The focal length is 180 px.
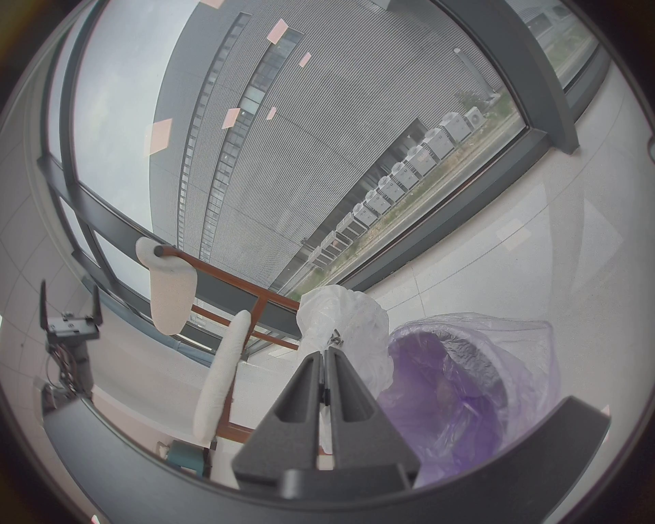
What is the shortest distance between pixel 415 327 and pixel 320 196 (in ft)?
1.652

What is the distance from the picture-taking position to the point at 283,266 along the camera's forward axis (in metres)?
0.832

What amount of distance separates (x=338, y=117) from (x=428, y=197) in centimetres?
37.1

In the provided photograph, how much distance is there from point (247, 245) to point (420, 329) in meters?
0.776

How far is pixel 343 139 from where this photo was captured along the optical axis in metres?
0.439

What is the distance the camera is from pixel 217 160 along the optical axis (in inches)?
20.78

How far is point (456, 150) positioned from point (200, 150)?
0.865 m

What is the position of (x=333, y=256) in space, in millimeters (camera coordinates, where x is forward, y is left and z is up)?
(773, -33, 27)

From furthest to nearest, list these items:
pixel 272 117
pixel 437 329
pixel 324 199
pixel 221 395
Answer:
pixel 324 199 → pixel 272 117 → pixel 221 395 → pixel 437 329

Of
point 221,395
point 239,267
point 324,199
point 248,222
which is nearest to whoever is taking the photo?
point 221,395

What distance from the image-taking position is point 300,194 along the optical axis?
0.587 metres

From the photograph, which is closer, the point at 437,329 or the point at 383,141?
the point at 437,329

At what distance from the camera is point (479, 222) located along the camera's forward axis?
0.400 metres

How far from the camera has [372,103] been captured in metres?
0.354

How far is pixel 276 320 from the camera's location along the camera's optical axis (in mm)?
944

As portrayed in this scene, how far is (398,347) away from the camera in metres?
0.228

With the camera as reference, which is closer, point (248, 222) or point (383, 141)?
point (383, 141)

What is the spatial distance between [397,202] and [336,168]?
232mm

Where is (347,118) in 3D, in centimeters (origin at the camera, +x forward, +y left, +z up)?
(39.5, -5.8, 39.4)

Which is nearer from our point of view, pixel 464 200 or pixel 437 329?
pixel 437 329

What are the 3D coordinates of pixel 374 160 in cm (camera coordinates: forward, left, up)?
(47.1, -14.5, 30.8)

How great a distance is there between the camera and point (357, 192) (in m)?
0.556

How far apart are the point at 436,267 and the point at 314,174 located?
0.481 m
